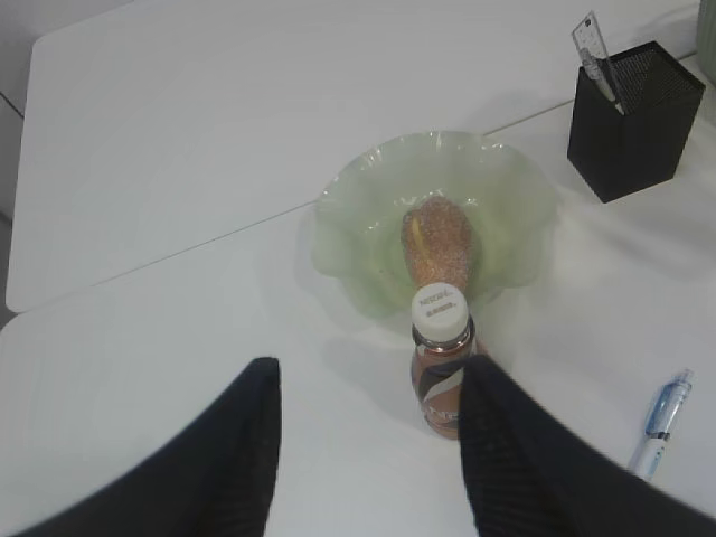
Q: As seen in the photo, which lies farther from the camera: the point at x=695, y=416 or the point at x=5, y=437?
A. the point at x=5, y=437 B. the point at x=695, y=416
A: A
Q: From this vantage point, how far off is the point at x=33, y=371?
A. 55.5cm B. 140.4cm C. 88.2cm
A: A
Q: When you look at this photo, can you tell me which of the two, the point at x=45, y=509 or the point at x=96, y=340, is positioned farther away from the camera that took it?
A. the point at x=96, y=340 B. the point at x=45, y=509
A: A
